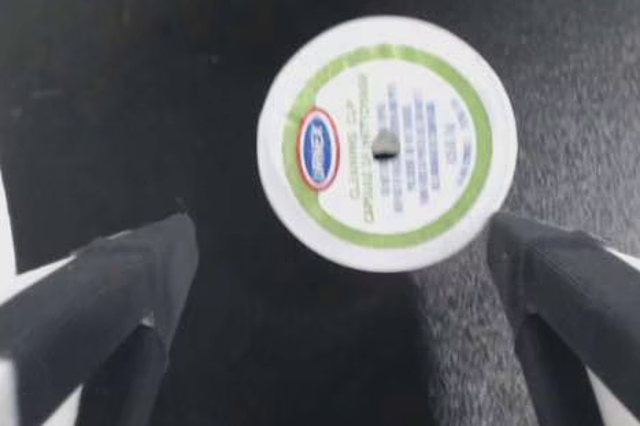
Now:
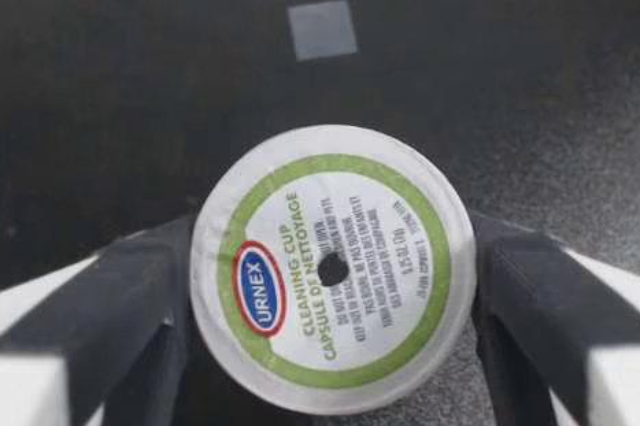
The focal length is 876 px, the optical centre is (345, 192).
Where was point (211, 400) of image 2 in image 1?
[254, 282]
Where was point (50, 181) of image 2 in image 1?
[52, 55]
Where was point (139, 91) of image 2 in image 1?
out of view
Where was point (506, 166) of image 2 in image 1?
out of view
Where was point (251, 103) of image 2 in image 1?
out of view
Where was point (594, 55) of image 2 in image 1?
out of view
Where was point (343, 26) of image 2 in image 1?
out of view
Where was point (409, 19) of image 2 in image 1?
out of view
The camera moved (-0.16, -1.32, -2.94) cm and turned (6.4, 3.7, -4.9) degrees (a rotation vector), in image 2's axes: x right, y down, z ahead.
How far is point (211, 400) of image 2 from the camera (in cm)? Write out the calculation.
In image 1: (254, 282)
Lens distortion: small
With the camera's turn undone = (254, 282) rotated by (-6.4, -3.7, 4.9) degrees = (182, 373)
Parallax in x = 182 - 211 = -29 px
Pixels from centre = 182 - 345 = -163 px
Depth = (focal length * move right - pixels from centre * move ahead) / parallax = (876 * (-0.16) - (-163) * (-2.94)) / (-29) = (-140.16 - 479.22) / (-29) = -619.38 / (-29) = 21.4 cm
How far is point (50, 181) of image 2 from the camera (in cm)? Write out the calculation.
In image 1: (52, 55)
Lens distortion: small
With the camera's turn undone = (52, 55) rotated by (-6.4, -3.7, 4.9) degrees = (1, 125)
Parallax in y = 125 - 181 = -56 px
Pixels from centre = 125 - 192 = -67 px
Depth = (focal length * move down - pixels from centre * move ahead) / parallax = (876 * (-1.32) - (-67) * (-2.94)) / (-56) = (-1156.32 - 196.98) / (-56) = -1353.3 / (-56) = 24.2 cm
